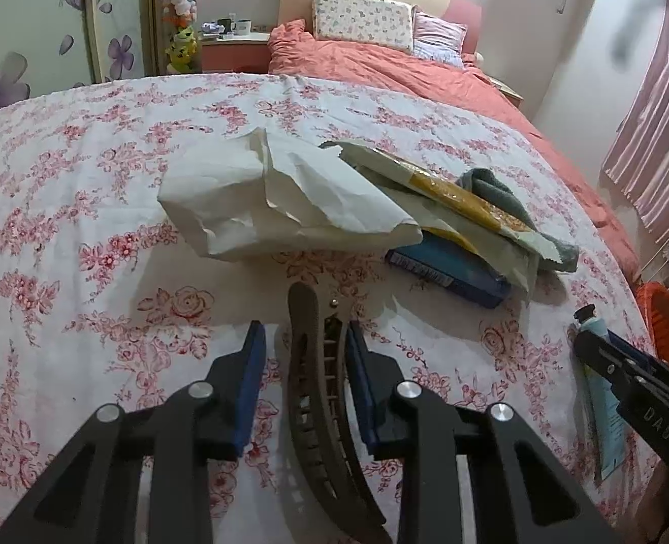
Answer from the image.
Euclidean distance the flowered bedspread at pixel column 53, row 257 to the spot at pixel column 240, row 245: 11.8 cm.
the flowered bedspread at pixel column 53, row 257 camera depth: 12.3 cm.
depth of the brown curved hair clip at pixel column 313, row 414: 10.1 cm.
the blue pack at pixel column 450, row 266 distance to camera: 15.2 cm.
